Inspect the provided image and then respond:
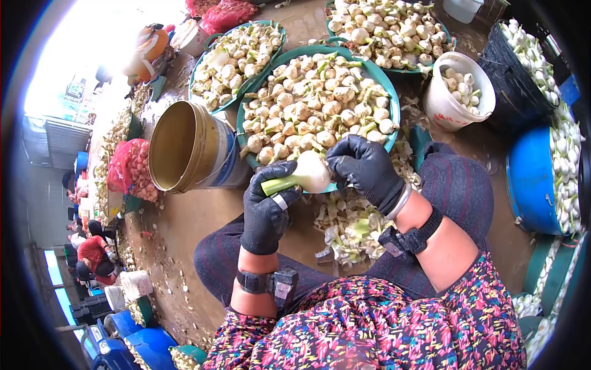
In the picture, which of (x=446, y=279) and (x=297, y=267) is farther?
(x=297, y=267)

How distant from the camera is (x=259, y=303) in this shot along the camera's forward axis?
257 mm

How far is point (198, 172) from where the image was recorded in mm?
484

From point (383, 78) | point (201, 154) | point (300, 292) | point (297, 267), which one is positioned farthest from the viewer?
point (383, 78)

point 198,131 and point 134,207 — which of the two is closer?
point 198,131

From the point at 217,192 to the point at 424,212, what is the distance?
86.5 centimetres

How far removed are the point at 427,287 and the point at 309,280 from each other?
0.251 metres

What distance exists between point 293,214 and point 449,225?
61.1 centimetres

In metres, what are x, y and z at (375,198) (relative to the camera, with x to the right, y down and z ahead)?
(0.091, 0.019, 0.234)

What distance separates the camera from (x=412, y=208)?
0.214m

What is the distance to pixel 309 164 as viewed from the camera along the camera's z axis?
277 mm

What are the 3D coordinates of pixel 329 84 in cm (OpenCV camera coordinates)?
(8.0, -32.9, 56.7)

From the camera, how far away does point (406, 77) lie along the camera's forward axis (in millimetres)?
678

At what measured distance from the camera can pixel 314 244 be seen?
27.84 inches

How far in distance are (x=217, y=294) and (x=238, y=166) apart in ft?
1.563

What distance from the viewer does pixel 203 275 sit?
0.330m

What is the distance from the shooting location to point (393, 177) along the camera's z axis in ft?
0.752

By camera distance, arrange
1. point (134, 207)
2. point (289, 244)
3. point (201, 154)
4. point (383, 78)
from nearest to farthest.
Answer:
point (201, 154) < point (383, 78) < point (289, 244) < point (134, 207)

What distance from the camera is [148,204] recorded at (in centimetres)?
99.3

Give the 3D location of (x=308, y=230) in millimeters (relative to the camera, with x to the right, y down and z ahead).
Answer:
(11, 182, 727)

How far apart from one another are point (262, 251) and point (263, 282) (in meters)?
0.056

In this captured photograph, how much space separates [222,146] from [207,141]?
81 millimetres
